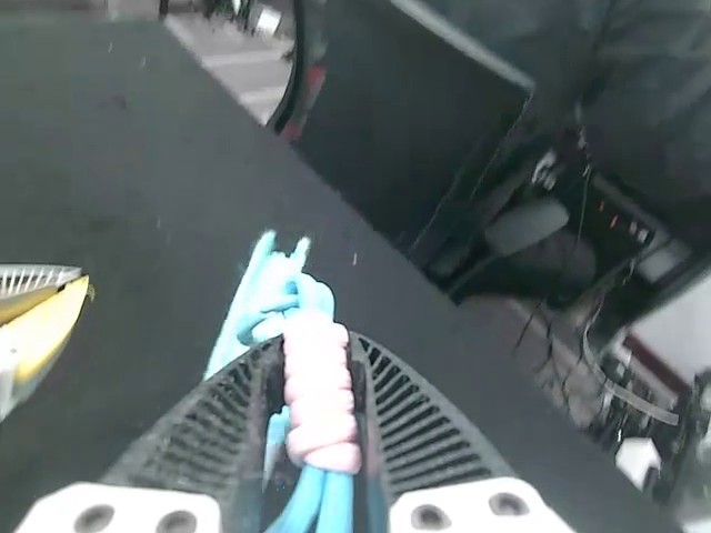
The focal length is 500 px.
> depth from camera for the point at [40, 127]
469 mm
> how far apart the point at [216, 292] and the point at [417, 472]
364 mm
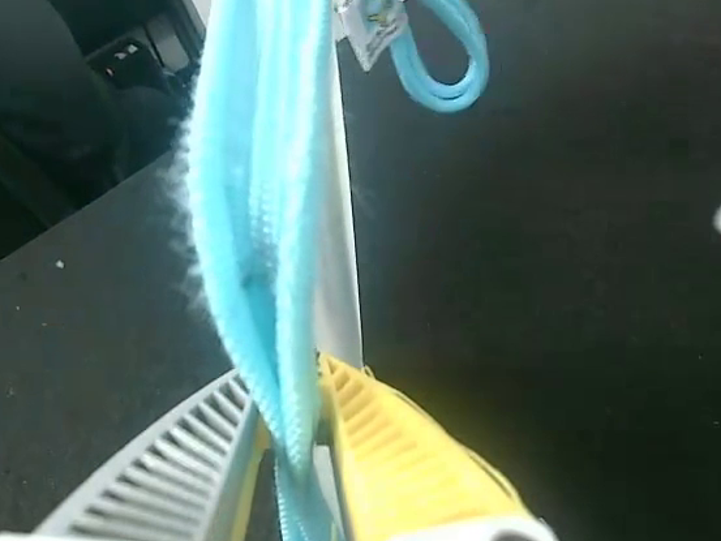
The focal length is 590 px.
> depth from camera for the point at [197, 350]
358 mm
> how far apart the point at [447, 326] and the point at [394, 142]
164 mm
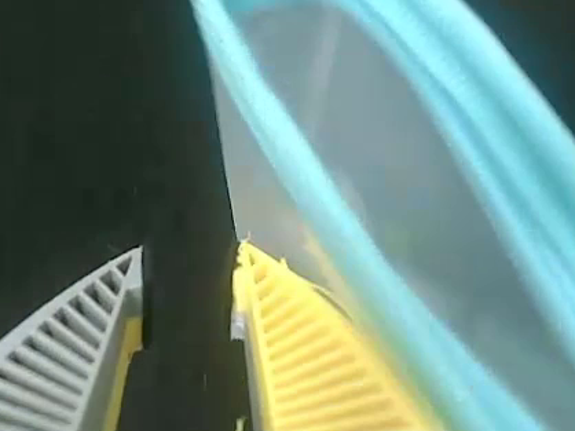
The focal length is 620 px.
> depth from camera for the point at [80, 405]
91 mm
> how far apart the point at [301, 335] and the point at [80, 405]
38 mm
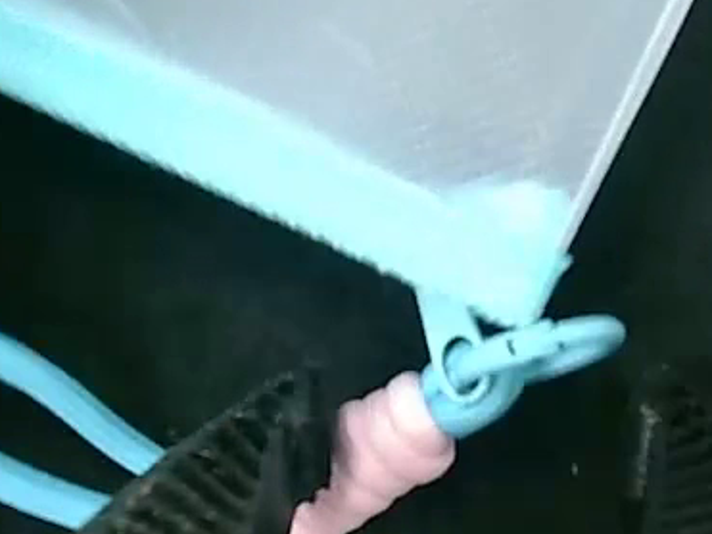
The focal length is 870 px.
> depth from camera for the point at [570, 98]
130 mm
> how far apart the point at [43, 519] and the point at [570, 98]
109 mm
